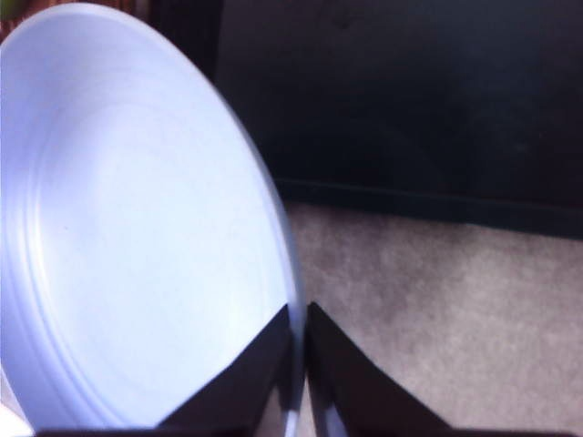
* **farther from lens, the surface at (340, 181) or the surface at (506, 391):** the surface at (340, 181)
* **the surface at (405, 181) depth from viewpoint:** 17.4 cm
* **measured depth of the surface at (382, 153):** 18.0 cm
